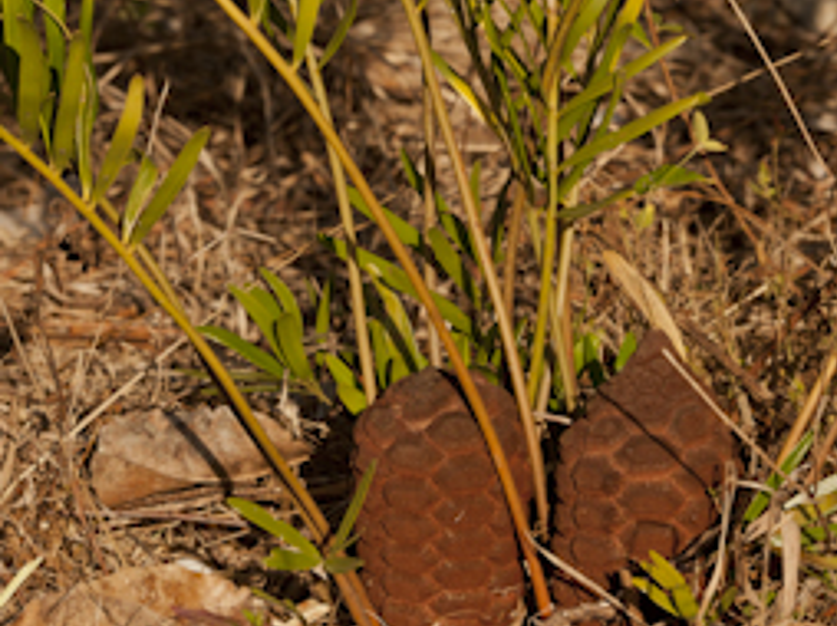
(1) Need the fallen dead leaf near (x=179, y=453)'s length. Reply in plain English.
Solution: In the real world, the longest dimension of the fallen dead leaf near (x=179, y=453) is about 0.132 m.
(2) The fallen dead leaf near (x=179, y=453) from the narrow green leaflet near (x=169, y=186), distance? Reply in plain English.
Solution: Measured in 3D, the distance from the fallen dead leaf near (x=179, y=453) to the narrow green leaflet near (x=169, y=186) is 0.327 m.
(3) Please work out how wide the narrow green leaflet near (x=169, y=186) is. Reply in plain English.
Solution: Measured across, the narrow green leaflet near (x=169, y=186) comes to 0.009 m.
